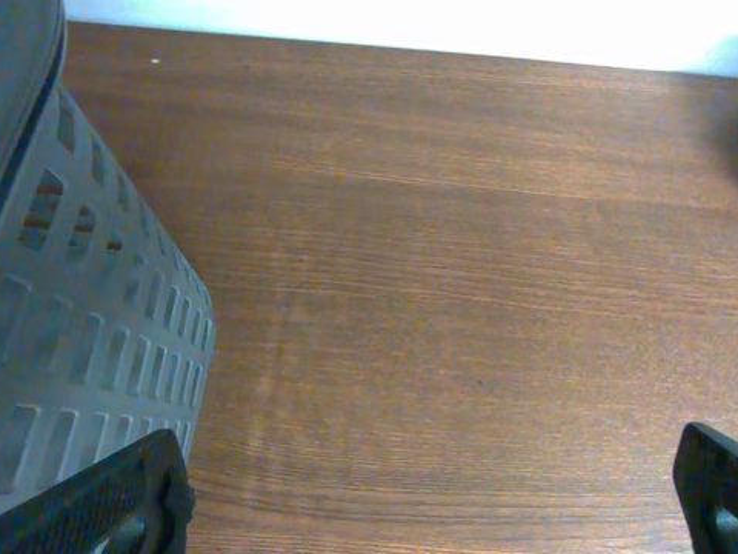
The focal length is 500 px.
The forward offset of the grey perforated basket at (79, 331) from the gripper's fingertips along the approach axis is 9 centimetres.
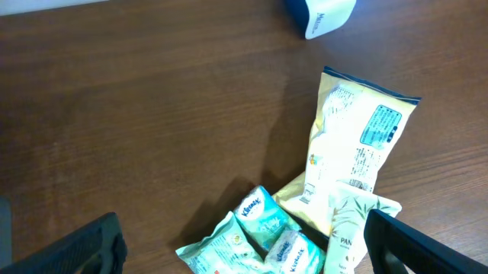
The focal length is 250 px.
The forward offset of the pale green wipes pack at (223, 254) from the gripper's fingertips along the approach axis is 13 centimetres.
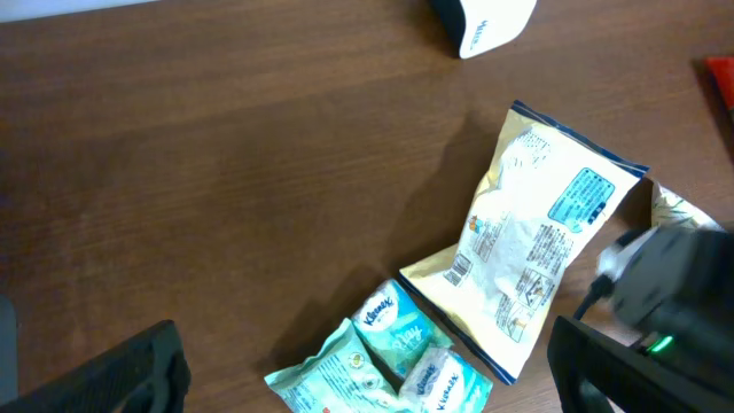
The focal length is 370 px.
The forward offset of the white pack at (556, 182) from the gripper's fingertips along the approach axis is 24 centimetres.
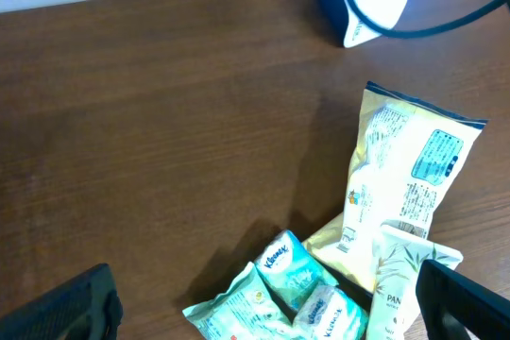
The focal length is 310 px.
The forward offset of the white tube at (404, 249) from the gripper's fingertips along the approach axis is 17 centimetres.
